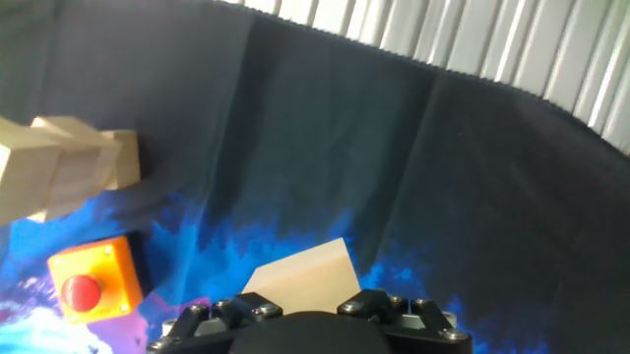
1. Hey, could you tell me where the red button sits relative to the gripper camera? Give me x, y, z in millimeters, with the axes defined as x right, y down, z forward.
(-240, 121, 454)
